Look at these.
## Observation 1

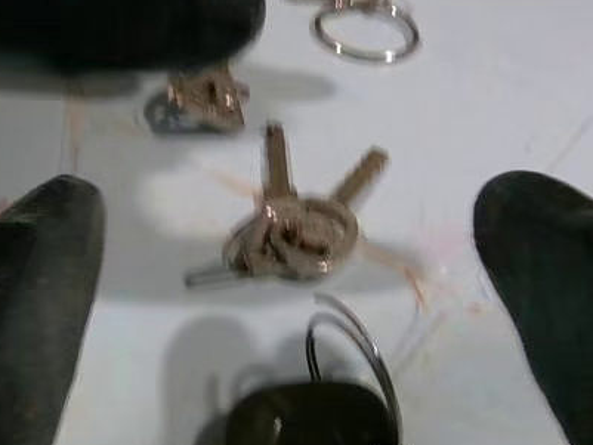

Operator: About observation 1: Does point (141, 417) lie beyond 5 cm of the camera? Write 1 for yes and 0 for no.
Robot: 1
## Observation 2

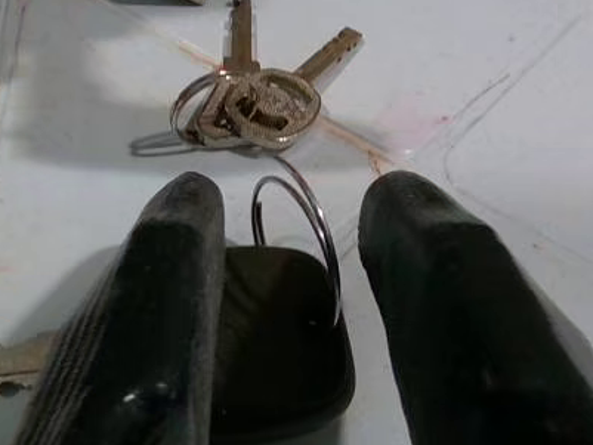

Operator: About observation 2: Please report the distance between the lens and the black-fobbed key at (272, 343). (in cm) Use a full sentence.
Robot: The black-fobbed key at (272, 343) appears at a camera distance of 10.3 cm.
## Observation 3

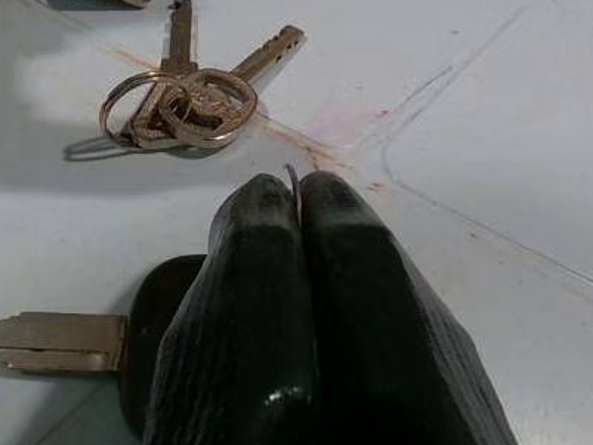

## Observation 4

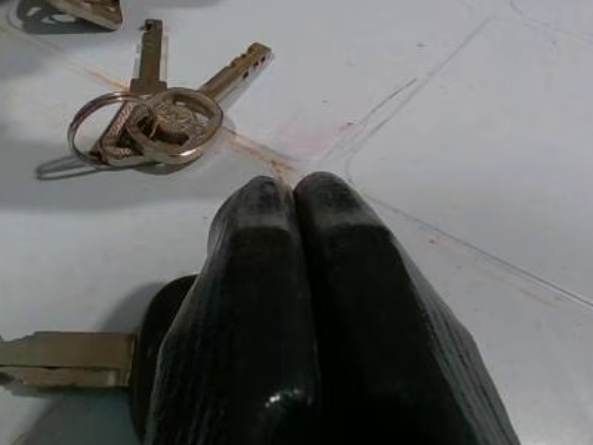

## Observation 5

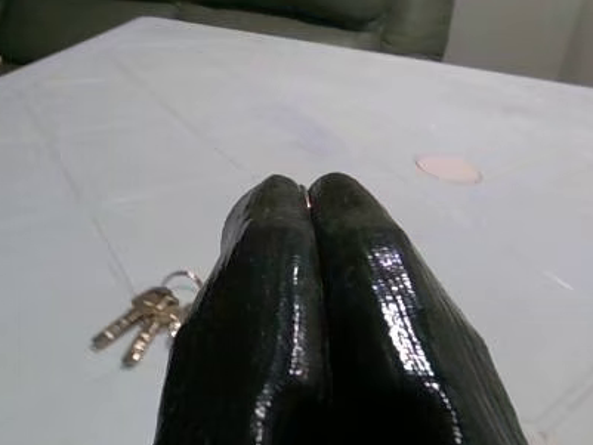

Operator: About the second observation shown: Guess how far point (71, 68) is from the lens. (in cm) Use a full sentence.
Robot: The range from the camera to point (71, 68) is 14.8 cm.
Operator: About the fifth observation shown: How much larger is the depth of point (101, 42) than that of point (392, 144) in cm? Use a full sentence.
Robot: Subtracting the depth of point (392, 144) from that of point (101, 42) gives 15.2 cm.
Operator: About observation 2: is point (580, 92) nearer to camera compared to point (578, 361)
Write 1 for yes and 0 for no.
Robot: 0
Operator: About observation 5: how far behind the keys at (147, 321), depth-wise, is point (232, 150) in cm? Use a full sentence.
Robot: Point (232, 150) is more remote from the camera than the keys at (147, 321) by 18.0 cm.
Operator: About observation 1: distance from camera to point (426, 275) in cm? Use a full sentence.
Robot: The depth at point (426, 275) is 15.5 cm.
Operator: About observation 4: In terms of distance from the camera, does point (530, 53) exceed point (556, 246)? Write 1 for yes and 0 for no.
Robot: 1
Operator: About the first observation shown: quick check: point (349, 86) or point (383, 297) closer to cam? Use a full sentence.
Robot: Between point (383, 297) and point (349, 86), the nearer to the camera turns out to be point (383, 297).
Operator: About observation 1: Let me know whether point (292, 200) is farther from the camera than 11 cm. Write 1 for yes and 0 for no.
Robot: 1
